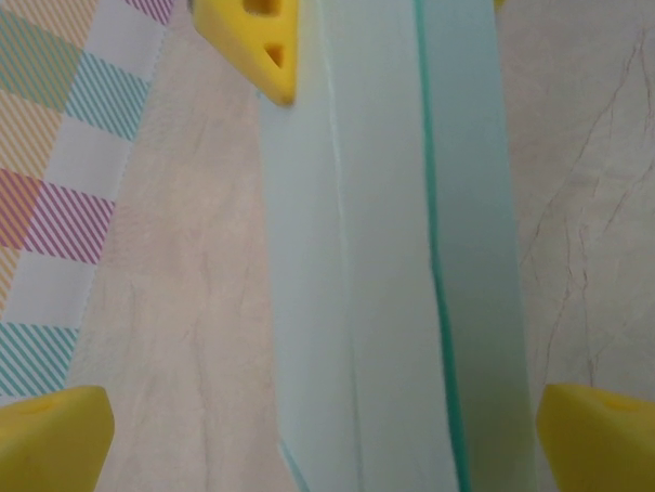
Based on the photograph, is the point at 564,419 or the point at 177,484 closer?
the point at 564,419

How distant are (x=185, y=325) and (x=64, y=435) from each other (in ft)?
0.951

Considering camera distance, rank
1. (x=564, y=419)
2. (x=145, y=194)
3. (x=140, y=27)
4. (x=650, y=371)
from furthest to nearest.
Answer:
(x=140, y=27), (x=145, y=194), (x=650, y=371), (x=564, y=419)

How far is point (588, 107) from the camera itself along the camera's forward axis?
0.180 meters

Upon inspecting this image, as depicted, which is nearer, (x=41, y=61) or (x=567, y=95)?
(x=567, y=95)

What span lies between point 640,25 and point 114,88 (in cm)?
57.9

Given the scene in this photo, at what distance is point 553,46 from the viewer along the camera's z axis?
0.645 ft

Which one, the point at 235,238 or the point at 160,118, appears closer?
the point at 235,238

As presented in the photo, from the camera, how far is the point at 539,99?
19.5 centimetres

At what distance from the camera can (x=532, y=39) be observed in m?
0.205

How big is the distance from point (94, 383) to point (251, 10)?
1.543ft

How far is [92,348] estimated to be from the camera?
482 millimetres

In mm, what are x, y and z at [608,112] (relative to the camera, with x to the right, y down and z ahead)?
(115, -55, 174)

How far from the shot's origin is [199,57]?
0.468m

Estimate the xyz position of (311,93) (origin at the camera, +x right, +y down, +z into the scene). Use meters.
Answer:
(-0.004, -0.039, 0.110)

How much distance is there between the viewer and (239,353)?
299 mm

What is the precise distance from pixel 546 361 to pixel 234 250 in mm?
233

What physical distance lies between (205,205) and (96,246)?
0.269m

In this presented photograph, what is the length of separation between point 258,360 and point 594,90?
0.238 metres

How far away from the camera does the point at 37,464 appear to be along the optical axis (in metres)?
0.070

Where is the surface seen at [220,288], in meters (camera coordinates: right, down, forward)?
(-0.084, 0.034, 0.334)

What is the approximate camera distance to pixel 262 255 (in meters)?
0.307

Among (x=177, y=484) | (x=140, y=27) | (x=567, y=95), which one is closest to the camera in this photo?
(x=567, y=95)
